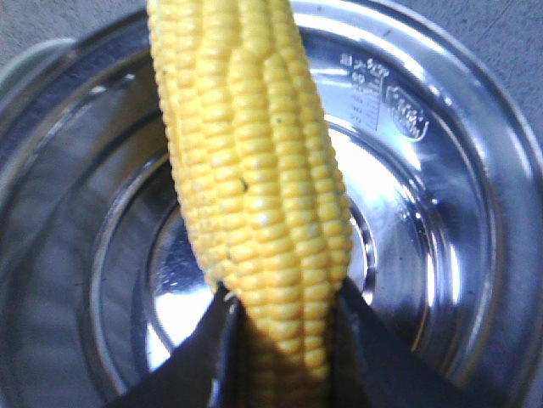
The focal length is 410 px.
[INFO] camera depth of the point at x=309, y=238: 8.7 centimetres
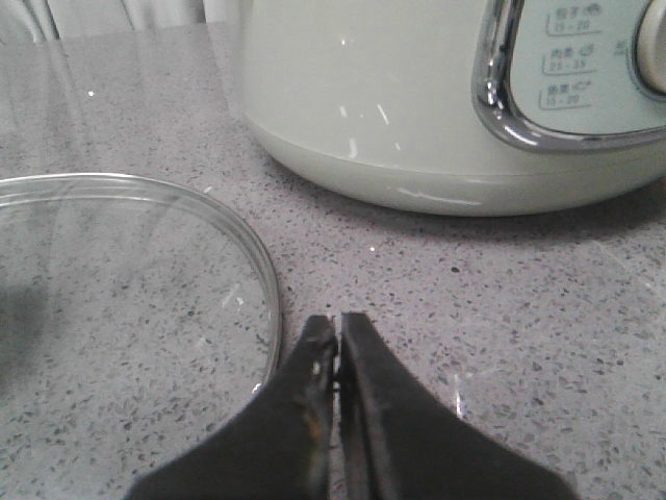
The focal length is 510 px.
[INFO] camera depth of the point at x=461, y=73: 16.8 centimetres
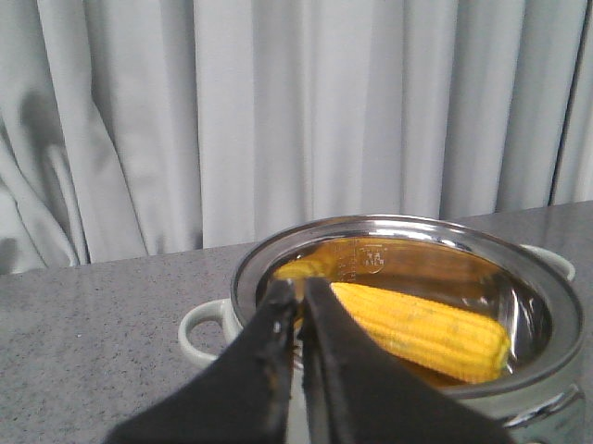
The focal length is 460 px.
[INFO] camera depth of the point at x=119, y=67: 60.4 centimetres
